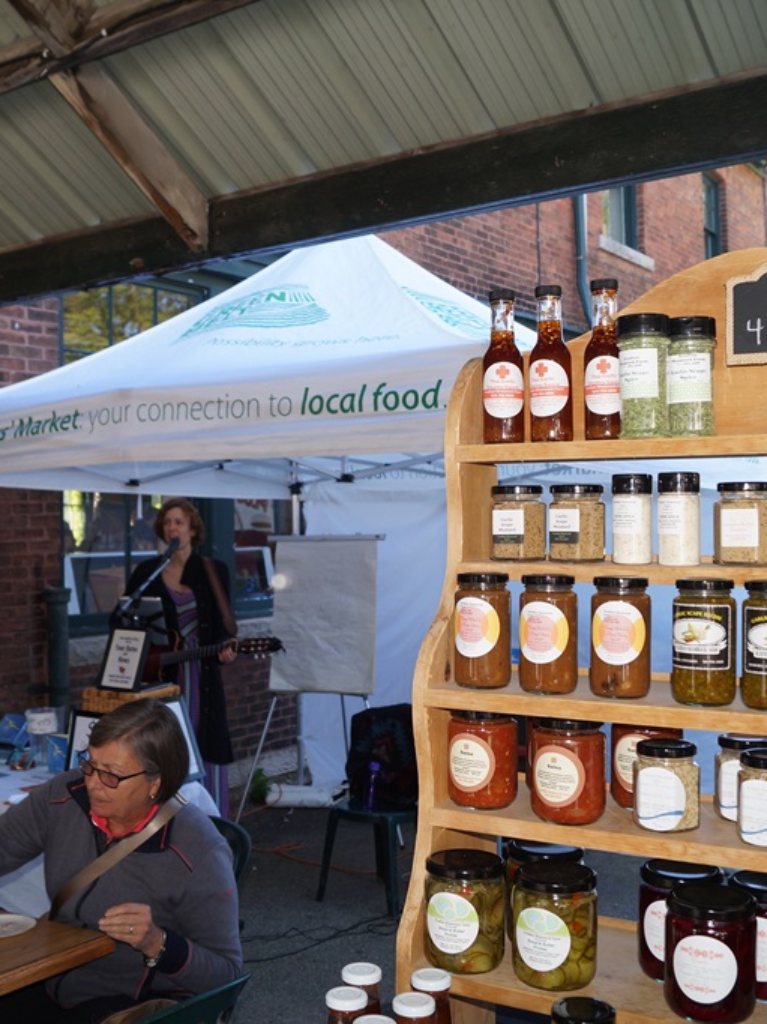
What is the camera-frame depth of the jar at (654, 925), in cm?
122.4
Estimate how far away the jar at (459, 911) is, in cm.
122.3
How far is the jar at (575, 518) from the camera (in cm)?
131.6
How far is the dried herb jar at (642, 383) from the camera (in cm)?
122.7
